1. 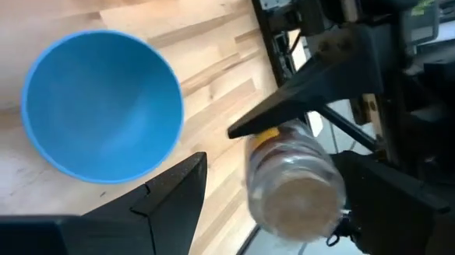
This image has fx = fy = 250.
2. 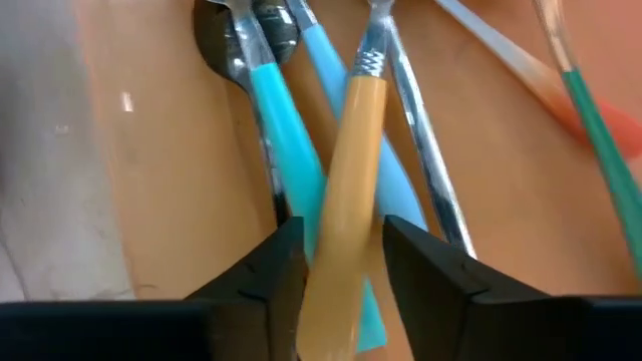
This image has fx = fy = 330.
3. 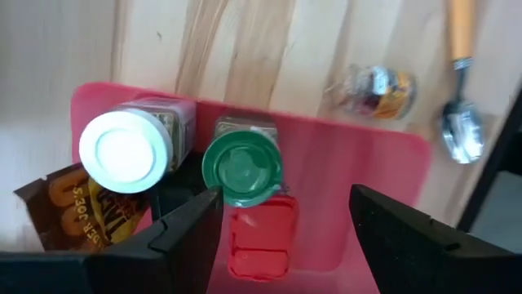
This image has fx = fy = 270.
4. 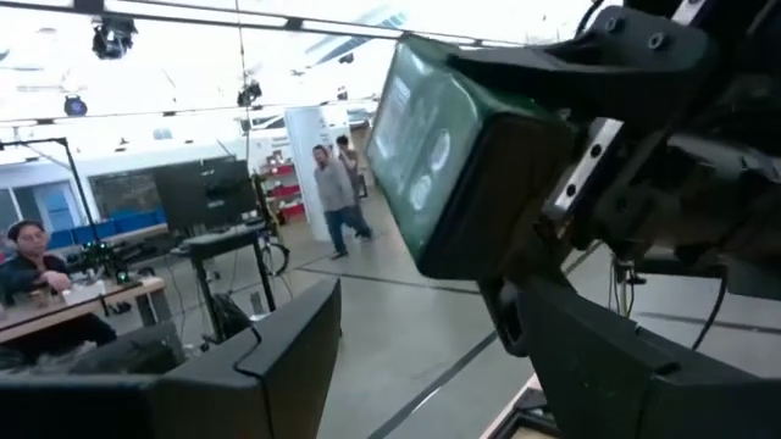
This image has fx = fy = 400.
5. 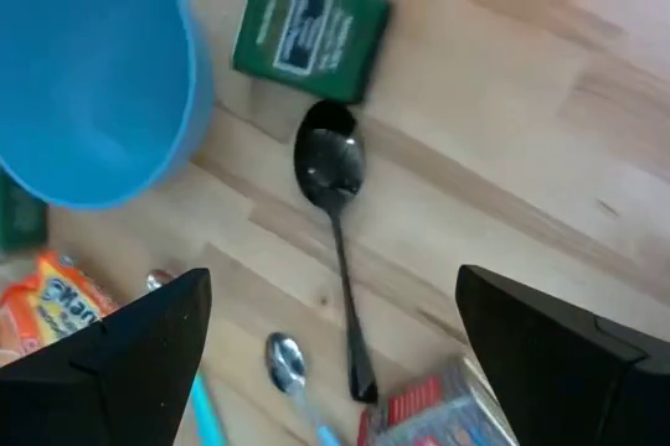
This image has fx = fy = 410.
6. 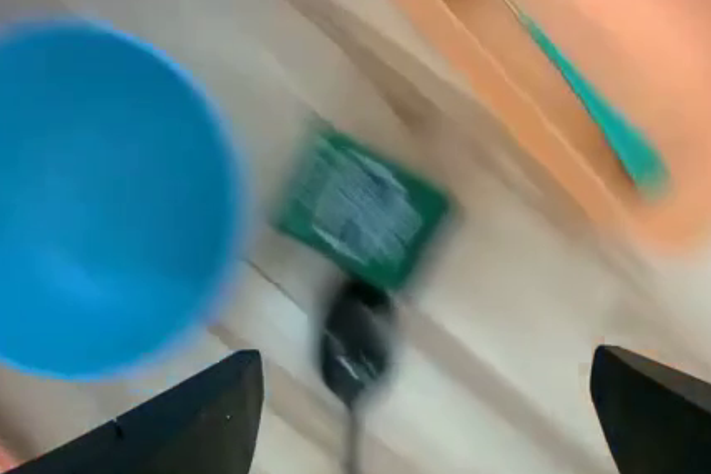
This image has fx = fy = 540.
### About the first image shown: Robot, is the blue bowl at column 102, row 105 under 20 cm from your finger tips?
no

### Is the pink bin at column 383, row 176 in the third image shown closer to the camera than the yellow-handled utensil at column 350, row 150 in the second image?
no

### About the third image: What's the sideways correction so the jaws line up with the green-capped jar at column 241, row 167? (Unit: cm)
left 2.2

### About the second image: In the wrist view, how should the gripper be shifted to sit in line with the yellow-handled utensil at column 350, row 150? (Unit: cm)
left 0.1 and up 2.8

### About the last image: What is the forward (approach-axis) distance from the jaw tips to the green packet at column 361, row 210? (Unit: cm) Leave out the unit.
16.8

